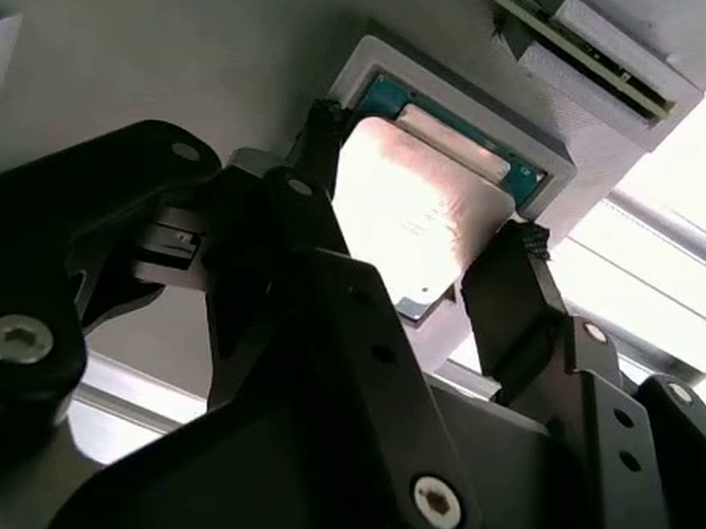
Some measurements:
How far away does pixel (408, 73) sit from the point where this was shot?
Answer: Approximately 13.1 cm.
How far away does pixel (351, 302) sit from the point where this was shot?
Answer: Approximately 8.5 cm.
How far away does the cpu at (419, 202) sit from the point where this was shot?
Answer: Approximately 14.3 cm.
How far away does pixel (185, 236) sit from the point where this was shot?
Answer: Approximately 10.3 cm.
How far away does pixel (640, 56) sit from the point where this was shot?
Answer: Approximately 11.3 cm.
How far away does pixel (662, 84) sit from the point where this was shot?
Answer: Approximately 11.5 cm.
